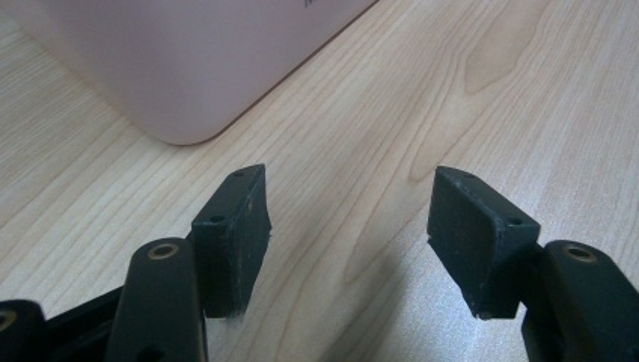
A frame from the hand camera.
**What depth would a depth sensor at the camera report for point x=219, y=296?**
73 millimeters

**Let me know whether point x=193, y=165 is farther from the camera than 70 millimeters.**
Yes

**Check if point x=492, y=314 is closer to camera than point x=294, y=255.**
Yes

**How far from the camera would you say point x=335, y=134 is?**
147 millimeters

